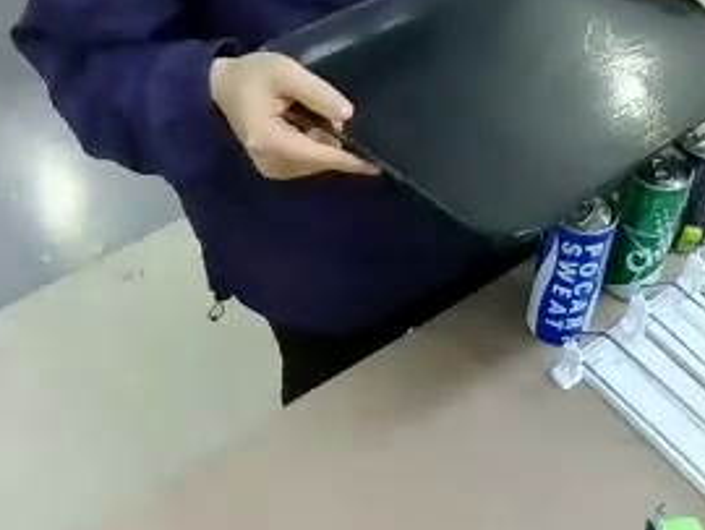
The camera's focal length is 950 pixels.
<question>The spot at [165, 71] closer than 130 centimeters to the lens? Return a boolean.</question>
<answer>true</answer>
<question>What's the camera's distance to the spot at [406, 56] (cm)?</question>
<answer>71.5 centimeters</answer>
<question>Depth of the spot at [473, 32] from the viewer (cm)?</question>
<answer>73.8 centimeters</answer>
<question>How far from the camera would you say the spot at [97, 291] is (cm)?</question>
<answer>192.0 centimeters</answer>
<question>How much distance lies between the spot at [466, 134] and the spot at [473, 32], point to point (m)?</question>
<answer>0.134 meters</answer>
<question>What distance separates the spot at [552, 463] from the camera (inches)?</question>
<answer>26.6 inches</answer>
